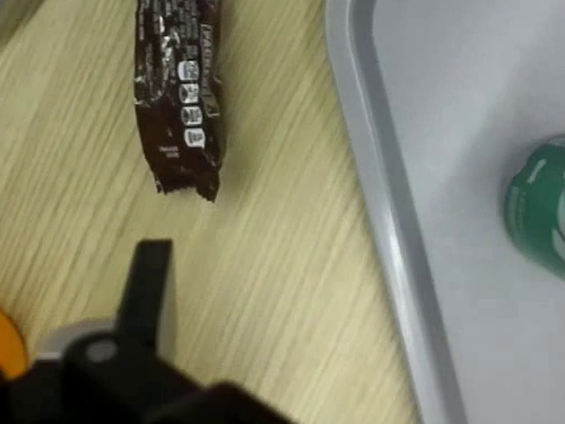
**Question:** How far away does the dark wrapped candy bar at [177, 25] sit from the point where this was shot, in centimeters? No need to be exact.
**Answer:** 30 cm

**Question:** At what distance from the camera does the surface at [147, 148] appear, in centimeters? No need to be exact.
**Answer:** 31 cm

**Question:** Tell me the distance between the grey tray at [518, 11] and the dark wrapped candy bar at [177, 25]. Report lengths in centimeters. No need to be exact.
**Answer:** 14 cm

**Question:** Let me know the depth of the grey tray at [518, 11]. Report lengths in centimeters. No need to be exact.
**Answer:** 33 cm

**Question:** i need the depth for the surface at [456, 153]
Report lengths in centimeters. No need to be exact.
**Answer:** 34 cm

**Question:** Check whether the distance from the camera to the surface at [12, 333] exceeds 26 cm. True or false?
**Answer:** true

